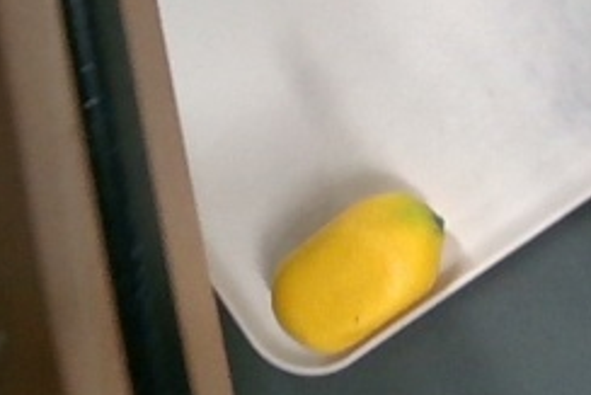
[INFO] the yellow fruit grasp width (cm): 4.6
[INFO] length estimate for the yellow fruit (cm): 7.7
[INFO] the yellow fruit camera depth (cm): 38.2
